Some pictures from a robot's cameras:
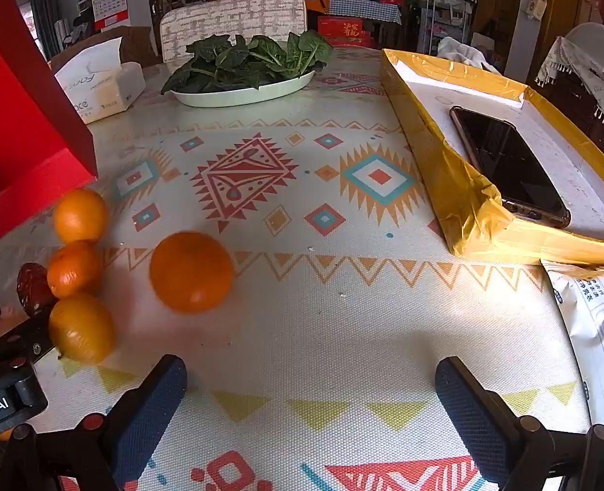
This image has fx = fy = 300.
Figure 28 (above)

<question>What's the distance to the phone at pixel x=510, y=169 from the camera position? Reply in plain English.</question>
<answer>About 0.186 m from the camera.</answer>
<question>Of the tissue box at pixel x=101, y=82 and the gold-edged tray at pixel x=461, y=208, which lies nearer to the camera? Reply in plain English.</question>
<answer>I'd say the gold-edged tray.</answer>
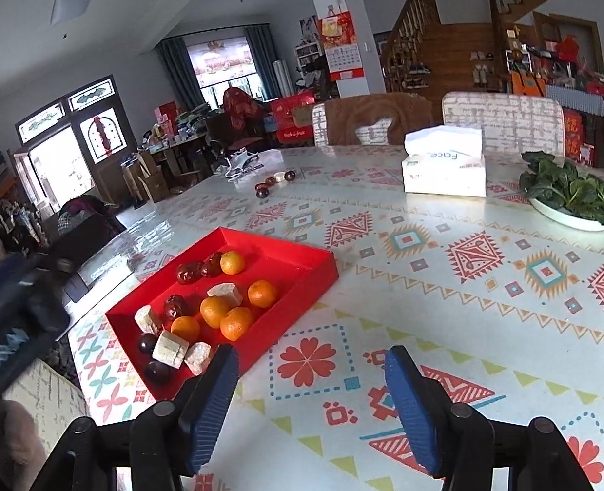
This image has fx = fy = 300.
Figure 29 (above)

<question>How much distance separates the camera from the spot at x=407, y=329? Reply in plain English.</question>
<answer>Close to 0.253 m.</answer>
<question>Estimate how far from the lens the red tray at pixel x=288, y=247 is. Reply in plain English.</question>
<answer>I'd say 0.376 m.</answer>
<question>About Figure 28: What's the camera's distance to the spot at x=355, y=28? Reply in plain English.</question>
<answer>The camera is 1.623 m from the spot at x=355, y=28.</answer>
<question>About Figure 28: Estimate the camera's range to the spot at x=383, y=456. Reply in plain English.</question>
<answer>0.087 m from the camera.</answer>
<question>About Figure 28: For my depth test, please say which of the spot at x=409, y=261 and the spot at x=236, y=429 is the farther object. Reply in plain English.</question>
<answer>the spot at x=409, y=261</answer>
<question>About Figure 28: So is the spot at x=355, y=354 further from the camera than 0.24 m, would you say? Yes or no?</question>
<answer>No</answer>
